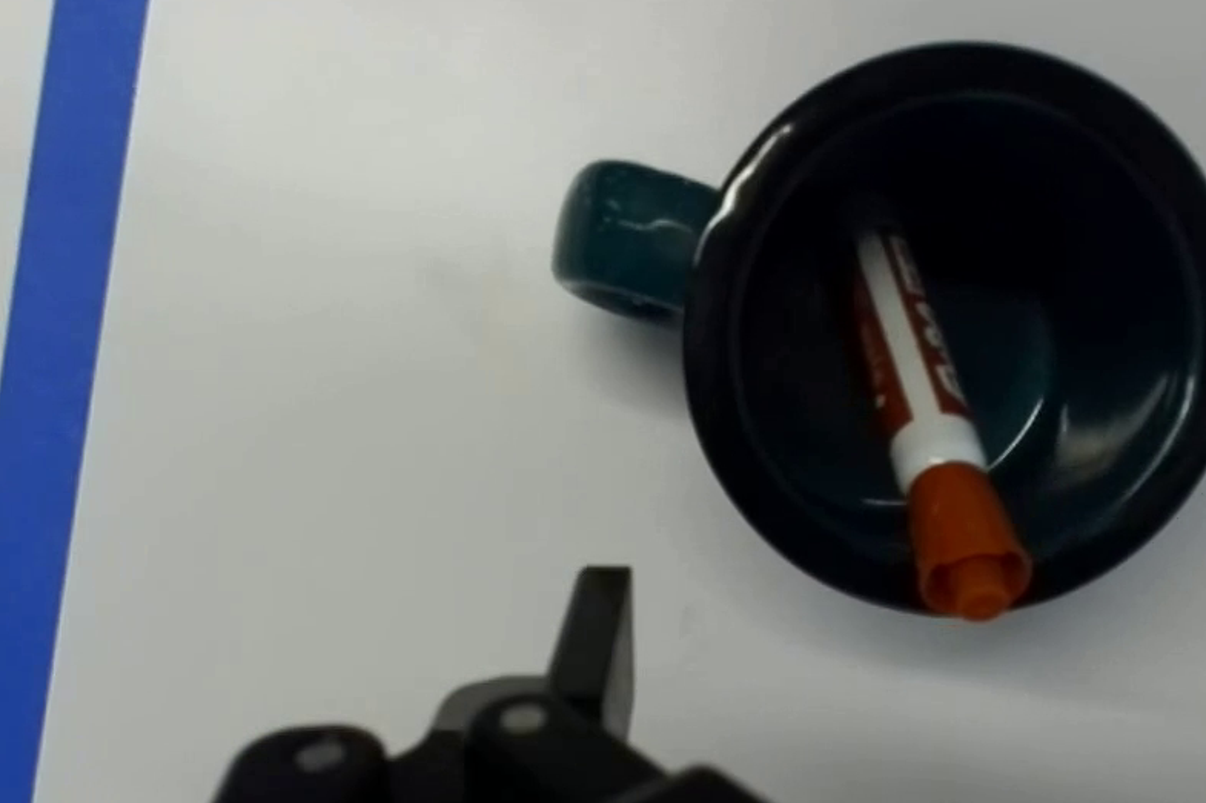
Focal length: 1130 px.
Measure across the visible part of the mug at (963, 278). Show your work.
Real size ~ 10.2 cm
Opposite edges: (714, 473), (1160, 124)
Size in the image = sqrt((1160 - 714)**2 + (473 - 124)**2) = 566 px
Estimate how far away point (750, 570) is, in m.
0.298
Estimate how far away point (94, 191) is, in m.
0.291
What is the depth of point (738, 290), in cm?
20.6
